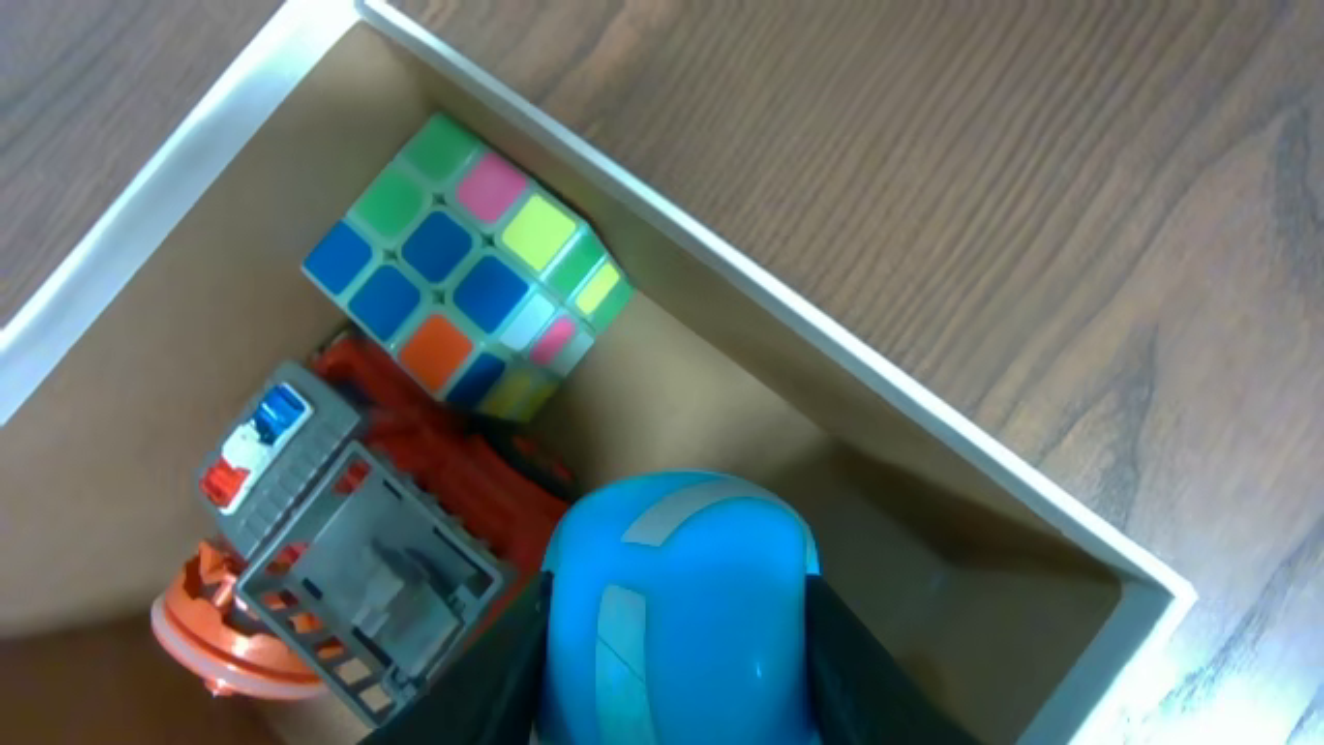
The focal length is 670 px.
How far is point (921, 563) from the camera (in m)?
0.189
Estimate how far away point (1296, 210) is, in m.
0.192
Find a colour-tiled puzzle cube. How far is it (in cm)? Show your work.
Pixel: (470, 272)
Endpoints: (371, 186), (575, 365)
Apparent size = sqrt((575 - 371)**2 + (365 - 186)**2) = 271 px
Real size ~ 6.9 cm
Distance from the camera = focal length * real size / apparent size = 670 * 6.9 / 271 = 17.1 cm
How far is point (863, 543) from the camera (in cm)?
19.3
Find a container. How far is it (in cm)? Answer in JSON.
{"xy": [683, 385], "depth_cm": 20.8}
